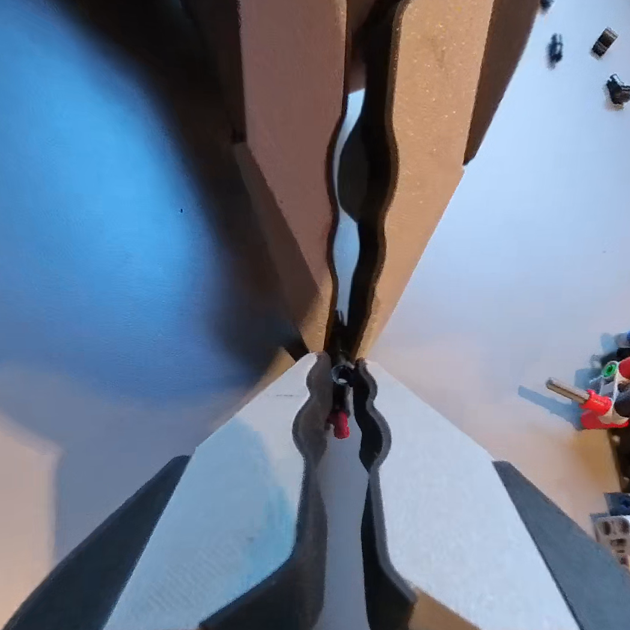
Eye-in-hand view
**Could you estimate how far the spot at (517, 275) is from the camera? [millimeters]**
208 mm

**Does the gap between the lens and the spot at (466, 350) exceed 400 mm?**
no

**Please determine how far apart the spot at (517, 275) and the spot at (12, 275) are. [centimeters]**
19 cm

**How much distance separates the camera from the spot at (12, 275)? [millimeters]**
161 mm

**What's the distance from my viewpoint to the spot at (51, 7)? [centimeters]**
22 cm

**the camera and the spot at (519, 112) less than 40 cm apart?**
yes

